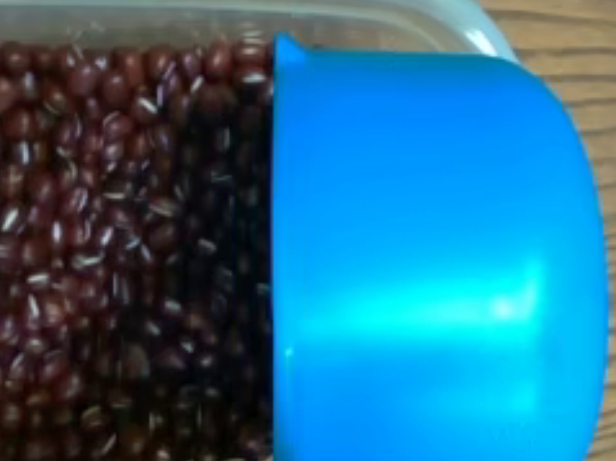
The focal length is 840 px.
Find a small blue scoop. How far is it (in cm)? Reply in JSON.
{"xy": [436, 274], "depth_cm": 10.9}
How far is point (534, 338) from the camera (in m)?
0.110
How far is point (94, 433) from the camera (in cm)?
17.2
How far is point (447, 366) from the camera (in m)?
0.108
